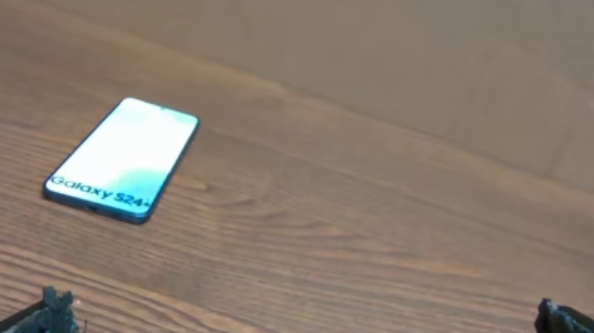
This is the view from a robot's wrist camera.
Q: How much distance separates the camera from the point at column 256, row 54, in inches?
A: 24.0
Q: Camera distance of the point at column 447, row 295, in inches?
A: 14.9
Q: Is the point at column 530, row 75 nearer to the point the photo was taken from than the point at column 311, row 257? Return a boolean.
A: false
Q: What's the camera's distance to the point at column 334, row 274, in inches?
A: 14.1
